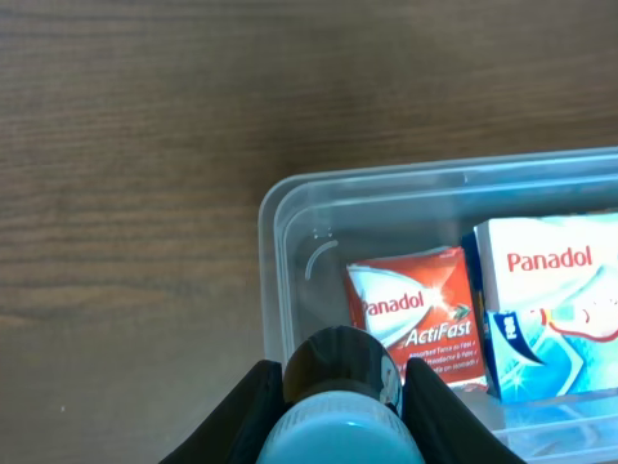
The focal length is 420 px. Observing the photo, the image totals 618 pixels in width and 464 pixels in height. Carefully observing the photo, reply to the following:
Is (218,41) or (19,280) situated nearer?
(19,280)

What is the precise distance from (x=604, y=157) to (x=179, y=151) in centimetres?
25.3

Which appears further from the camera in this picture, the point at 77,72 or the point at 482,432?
the point at 77,72

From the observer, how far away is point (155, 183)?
0.934ft

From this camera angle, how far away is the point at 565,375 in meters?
0.233

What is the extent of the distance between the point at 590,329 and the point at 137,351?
0.274 metres

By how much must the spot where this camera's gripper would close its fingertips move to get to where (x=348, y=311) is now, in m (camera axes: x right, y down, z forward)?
(0.021, 0.017, 0.174)

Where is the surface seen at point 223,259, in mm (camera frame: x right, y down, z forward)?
(-55, 18, 275)

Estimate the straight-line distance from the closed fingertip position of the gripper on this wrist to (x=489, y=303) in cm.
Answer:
16.8

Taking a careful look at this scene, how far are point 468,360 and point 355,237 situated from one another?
102mm

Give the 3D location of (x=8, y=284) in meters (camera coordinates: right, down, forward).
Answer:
(-0.188, 0.033, 0.270)

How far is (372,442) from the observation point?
6.9 cm

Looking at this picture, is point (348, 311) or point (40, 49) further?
point (40, 49)

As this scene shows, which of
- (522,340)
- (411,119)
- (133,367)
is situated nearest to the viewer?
(522,340)

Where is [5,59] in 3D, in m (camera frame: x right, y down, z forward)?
(-0.211, -0.120, 0.301)

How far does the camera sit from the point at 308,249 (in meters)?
0.276

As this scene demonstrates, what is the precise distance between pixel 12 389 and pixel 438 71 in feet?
1.148

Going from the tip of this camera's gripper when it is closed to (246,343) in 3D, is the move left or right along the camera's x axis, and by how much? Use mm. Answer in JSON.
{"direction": "left", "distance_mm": 43}

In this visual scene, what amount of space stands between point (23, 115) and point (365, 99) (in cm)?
23.4

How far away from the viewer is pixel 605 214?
8.91 inches

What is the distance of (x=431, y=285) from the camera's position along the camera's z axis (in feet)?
0.761

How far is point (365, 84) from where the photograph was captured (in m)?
0.301

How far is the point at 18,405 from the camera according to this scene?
25.7 cm

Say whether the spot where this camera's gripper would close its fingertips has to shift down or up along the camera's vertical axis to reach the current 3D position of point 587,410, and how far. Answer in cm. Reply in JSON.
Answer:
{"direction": "down", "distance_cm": 6.9}

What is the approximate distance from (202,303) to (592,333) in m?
0.238

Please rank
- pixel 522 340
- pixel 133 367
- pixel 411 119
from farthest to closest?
pixel 411 119, pixel 133 367, pixel 522 340

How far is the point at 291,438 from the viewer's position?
7.0 cm
